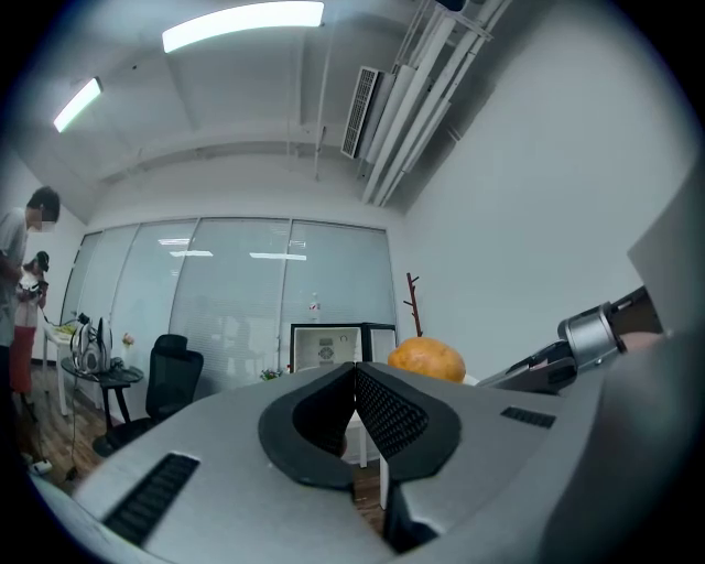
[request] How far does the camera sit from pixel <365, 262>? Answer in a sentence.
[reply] From the lens, pixel <365, 262> is about 1.67 m away.
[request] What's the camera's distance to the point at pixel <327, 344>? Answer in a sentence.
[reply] The point at pixel <327, 344> has a depth from the camera of 1.05 m.
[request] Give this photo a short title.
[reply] Robot gripper in an office room
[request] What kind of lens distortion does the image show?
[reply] Fisheye, with dark corners
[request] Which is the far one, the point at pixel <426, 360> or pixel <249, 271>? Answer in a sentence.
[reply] Of the point at pixel <426, 360> and pixel <249, 271>, the one sitting further away is pixel <249, 271>.
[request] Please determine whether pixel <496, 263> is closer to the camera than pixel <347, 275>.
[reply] Yes.
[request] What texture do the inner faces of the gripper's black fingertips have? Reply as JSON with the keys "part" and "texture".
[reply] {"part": "inner faces of the black fingertips", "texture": "bumpy grid"}
